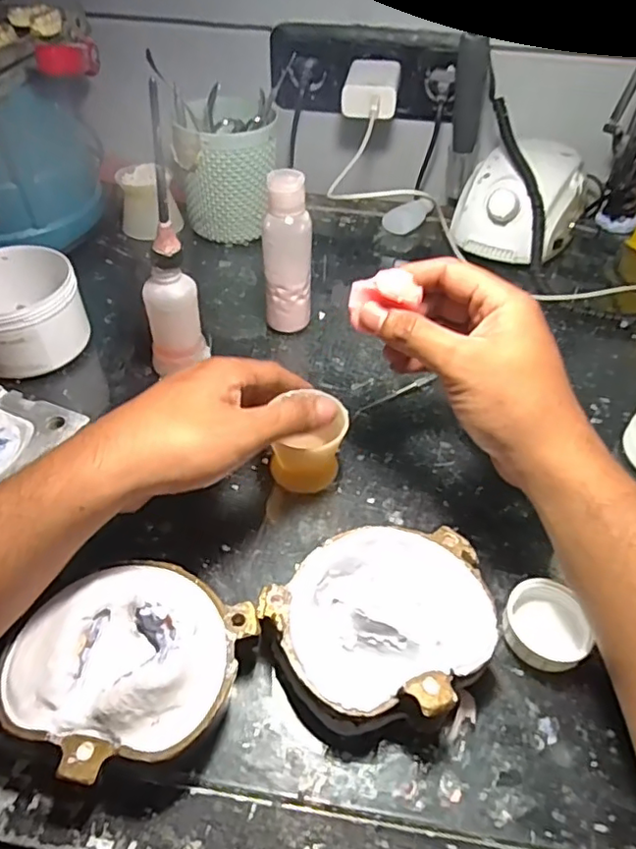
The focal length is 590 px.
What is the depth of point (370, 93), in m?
0.571
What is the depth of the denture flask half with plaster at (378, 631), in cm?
30.4
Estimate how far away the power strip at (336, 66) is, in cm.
60.2
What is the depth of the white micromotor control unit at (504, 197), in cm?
58.2
